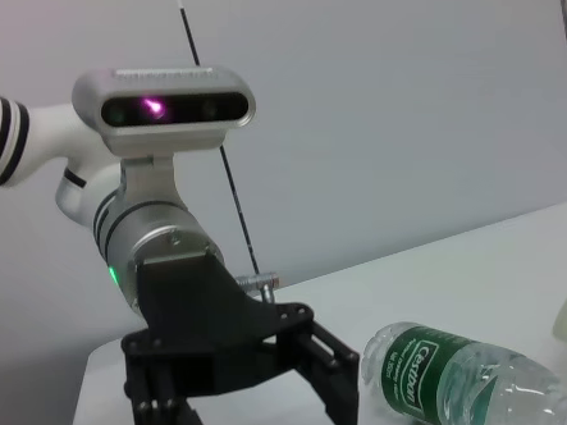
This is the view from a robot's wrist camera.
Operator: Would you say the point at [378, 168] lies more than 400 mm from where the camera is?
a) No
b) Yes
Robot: b
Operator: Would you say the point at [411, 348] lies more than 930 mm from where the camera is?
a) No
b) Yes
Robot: a
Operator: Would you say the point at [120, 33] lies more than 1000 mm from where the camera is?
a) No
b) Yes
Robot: a
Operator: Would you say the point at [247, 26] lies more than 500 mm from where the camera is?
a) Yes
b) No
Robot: a
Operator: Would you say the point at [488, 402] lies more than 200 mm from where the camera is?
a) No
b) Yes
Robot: b
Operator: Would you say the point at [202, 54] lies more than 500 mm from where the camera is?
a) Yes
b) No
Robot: a
